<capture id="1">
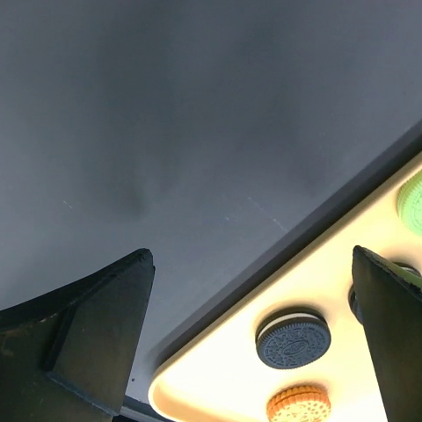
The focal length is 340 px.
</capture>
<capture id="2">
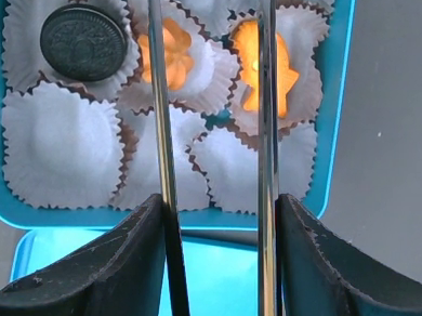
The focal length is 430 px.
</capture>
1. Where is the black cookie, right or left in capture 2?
left
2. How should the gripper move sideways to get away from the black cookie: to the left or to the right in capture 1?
left
